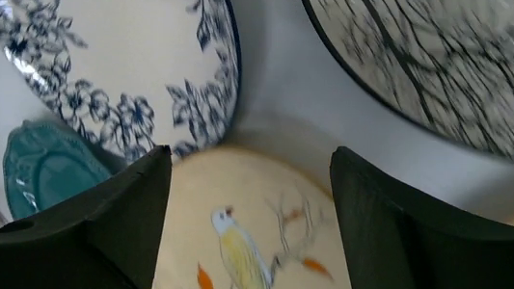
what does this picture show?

a close, blurry view of some decorated plates and a small teal dish on a pale surface, with black gripper fingers at the bottom.

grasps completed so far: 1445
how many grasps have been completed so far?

1445 grasps

Along the gripper's pointing direction, how far is the fingertip plane from the cream bird plate @ (x=260, y=249), in millimetres?

approximately 9 mm

How far apart sideways are the gripper tips and the cream bird plate @ (x=260, y=249), and in what direction, in millimetres?

right: 5 mm

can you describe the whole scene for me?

several patterned plates lie on a light grey surface, including one with blue flowers at the top left and a cream one with a bird at the bottom. a teal dish is at the left edge and a plate with a dark pattern is at the top right. two black gripper fingers reach in from the bottom corners.

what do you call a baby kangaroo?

a joey

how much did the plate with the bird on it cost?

i can't tell its price from a photo.

